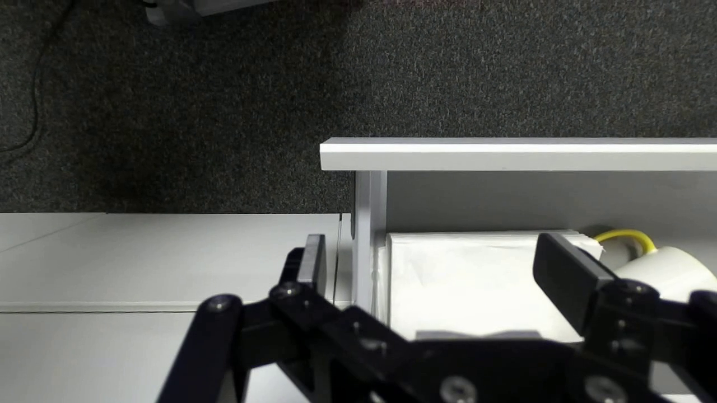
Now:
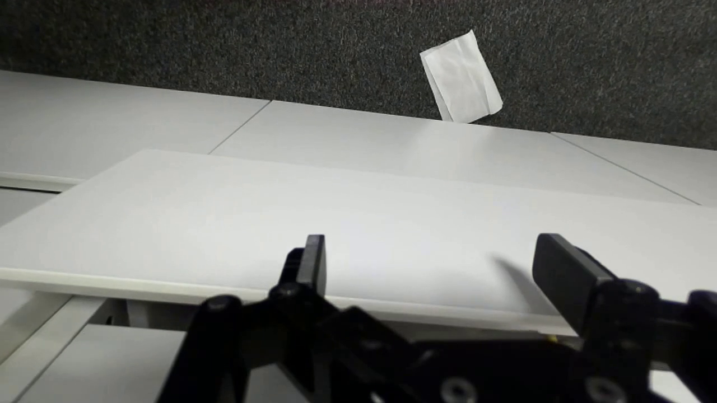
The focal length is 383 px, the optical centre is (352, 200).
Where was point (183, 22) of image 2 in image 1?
[262, 159]
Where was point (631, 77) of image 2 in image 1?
hidden
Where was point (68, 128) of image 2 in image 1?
[226, 260]
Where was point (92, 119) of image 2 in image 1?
[233, 250]
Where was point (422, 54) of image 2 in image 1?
hidden
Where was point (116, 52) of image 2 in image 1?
[208, 187]
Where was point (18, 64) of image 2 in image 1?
[131, 205]
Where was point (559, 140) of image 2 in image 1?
hidden
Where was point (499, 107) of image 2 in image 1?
hidden
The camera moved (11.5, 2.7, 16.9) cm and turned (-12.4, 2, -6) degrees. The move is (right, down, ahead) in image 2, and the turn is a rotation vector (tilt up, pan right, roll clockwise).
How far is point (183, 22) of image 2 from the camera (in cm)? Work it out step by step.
Same point in image 1: (262, 159)
Lens distortion: small
Corrected for the turn = (262, 159) rotated by (12.4, -2, 6) degrees = (252, 60)
Parallax in x = 252 − 183 = 69 px
Pixels from centre = 252 − 352 = -100 px
Depth = (focal length × move right − pixels from centre × move ahead) / parallax = (383 × 11.5 − (-100) × 16.9) / 69 = (4404.5 − (-1690)) / 69 = 6094.5 / 69 = 88.3 cm
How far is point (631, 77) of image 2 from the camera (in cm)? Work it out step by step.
Same point in image 1: hidden, so can't triangulate
Depth by eye ≈ 93.3 cm
